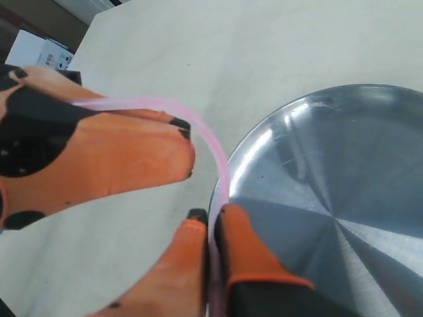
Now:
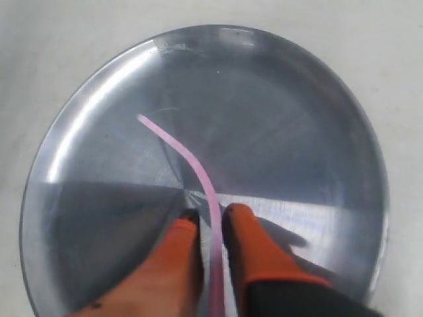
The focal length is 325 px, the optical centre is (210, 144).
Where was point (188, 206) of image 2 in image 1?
[337, 232]
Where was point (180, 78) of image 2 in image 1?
[320, 128]
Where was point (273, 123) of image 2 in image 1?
[411, 159]
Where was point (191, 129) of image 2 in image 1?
[334, 168]
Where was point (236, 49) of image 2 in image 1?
[369, 101]
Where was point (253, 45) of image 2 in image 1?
[386, 97]
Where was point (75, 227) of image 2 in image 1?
hidden
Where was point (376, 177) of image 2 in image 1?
out of view
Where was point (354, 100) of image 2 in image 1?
out of view
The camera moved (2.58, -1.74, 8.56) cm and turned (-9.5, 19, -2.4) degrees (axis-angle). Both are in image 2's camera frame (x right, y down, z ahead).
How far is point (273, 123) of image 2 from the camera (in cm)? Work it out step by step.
Same point in image 1: (411, 159)
Lens distortion: small
Corrected for the turn = (411, 159) rotated by (9.5, -19, 2.4) degrees = (284, 111)
Shift in y = 111 - 123 = -12 px
Pixels from centre = 111 - 144 = -33 px
Depth = (focal length × move down - pixels from centre × move ahead) / shift = (325 × (-1.74) - (-33) × 8.56) / (-12) = (-565.5 - (-282.48)) / (-12) = -283.02 / (-12) = 23.6 cm
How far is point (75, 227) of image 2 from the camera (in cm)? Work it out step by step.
Same point in image 1: hidden, so can't triangulate
Estimated depth ≈ 26.3 cm
